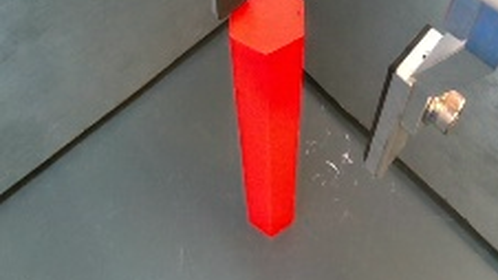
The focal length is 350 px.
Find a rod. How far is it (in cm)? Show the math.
Pixel: (269, 109)
Edges: (236, 110), (300, 110)
Span in the image = 300 - 236 = 64 px
True span ≈ 3.6 cm
Depth = focal length × true span / span in the image = 350 × 3.6 / 64 = 19.7 cm
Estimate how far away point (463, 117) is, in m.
0.275
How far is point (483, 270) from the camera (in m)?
0.266
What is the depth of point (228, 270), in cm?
26.6
